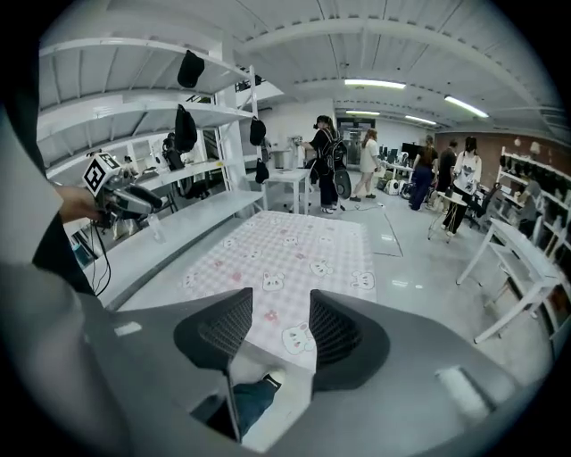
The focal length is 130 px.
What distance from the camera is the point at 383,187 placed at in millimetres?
3070

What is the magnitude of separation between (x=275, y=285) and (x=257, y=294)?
6.8 cm

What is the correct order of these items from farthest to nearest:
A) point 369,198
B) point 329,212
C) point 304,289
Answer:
1. point 369,198
2. point 329,212
3. point 304,289

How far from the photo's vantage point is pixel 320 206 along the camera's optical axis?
245.8cm

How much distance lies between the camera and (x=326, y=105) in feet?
10.39

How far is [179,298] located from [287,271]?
1.371 ft

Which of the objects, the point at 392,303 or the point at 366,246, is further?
the point at 392,303

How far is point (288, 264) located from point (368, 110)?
5288mm

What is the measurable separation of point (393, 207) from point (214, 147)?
4.63m

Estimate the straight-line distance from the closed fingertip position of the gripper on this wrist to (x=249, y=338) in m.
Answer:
0.32

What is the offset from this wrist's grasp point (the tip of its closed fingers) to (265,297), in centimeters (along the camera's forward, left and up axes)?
(29.1, 5.2, -18.2)

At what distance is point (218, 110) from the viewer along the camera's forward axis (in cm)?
73.3

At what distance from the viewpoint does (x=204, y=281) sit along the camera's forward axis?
1.481 feet

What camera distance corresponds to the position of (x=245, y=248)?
0.61 meters

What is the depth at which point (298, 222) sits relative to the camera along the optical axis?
78.3 centimetres

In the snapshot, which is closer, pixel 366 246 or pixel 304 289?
pixel 304 289

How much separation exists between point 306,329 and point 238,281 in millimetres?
281

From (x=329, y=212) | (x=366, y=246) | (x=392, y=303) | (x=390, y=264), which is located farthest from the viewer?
(x=329, y=212)

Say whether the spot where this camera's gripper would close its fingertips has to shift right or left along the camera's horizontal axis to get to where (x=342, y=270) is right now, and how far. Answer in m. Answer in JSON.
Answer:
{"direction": "right", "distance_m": 0.221}

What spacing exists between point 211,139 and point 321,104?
3351 millimetres

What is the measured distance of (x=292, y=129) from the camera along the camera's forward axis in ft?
12.29

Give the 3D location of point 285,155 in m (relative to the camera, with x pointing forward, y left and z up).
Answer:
(4.325, -0.066, 2.335)

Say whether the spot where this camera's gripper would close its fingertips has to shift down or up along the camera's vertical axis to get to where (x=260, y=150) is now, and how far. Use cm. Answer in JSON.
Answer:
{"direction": "up", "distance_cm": 80.4}

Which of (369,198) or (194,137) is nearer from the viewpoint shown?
(194,137)

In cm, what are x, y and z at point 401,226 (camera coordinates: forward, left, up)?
(170.1, -182.7, -3.5)

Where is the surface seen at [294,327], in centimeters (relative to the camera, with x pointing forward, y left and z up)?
(31.0, -2.9, -27.6)

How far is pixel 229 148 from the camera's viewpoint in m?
1.45
